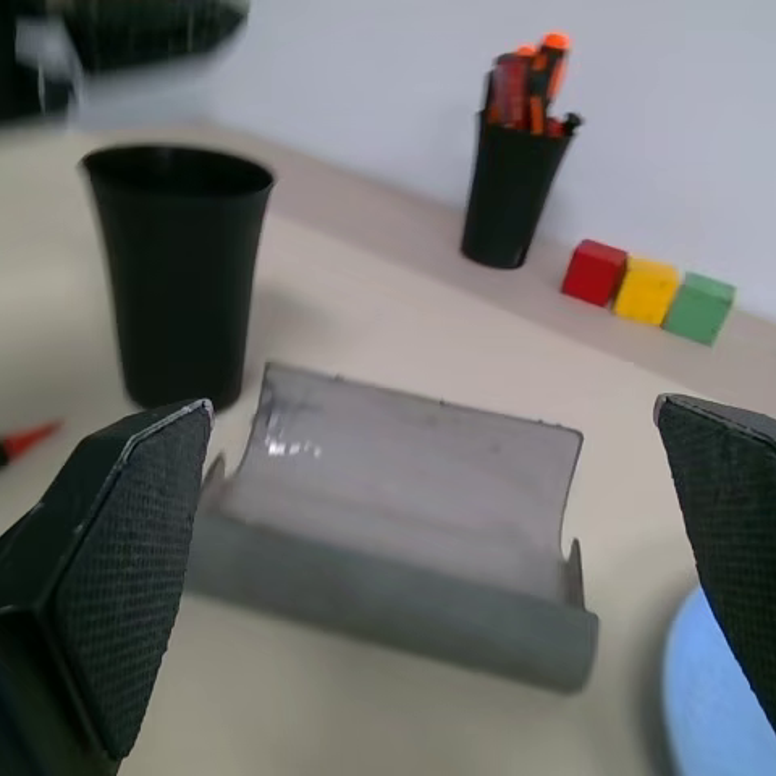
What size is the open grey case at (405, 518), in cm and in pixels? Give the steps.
Actual size ≈ 15.9 cm
Edge pixels: (212, 468), (581, 564)
Apparent size = √((581 - 212)² + (564 - 468)²) = 381 px
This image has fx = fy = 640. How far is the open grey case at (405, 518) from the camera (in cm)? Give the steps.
Depth = focal length · actual size / apparent size = 640 · 15.9 / 381 = 26.7 cm
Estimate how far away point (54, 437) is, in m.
0.283
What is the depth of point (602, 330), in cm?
47.9
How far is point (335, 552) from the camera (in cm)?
20.9
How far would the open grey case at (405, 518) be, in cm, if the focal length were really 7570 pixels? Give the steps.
Depth = focal length · actual size / apparent size = 7570 · 15.9 / 381 = 315.9 cm
